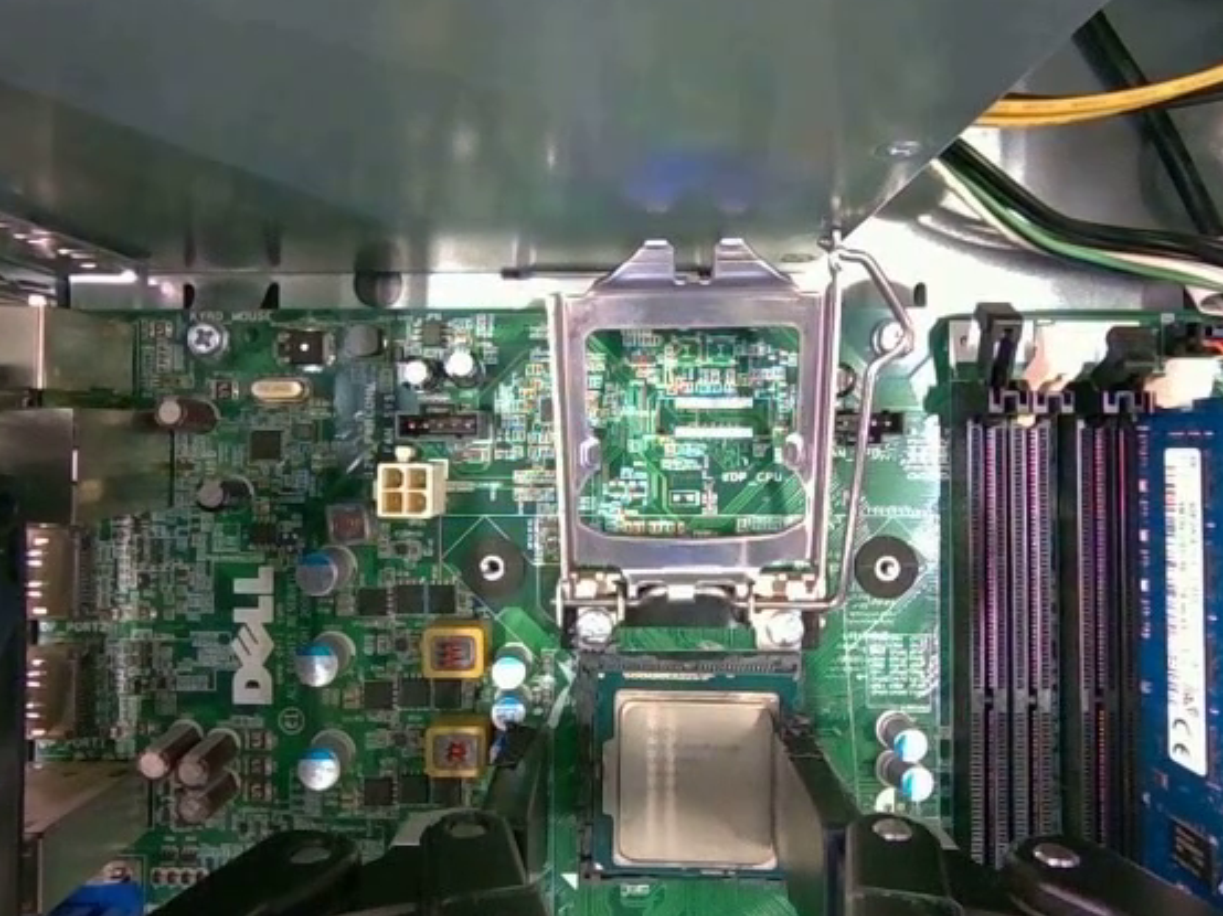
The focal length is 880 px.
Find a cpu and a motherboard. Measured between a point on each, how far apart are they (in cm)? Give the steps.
Cpu: pixel (694, 775), depth ~ 16.0 cm
Motherboard: pixel (327, 433), depth ~ 17.0 cm
Gap in the image plane ~ 9.5 cm
Depth gap = 17.0 - 16.0 = 1.0 cm
Distance = sqrt(gap in the image plane**2 + depth gap**2) = sqrt(9.5**2 + 1.0**2) = 9.6 cm
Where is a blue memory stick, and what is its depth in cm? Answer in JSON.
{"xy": [1186, 652], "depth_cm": 14.5}
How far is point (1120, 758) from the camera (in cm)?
16.0
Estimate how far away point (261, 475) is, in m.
0.170
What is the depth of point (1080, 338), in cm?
15.2
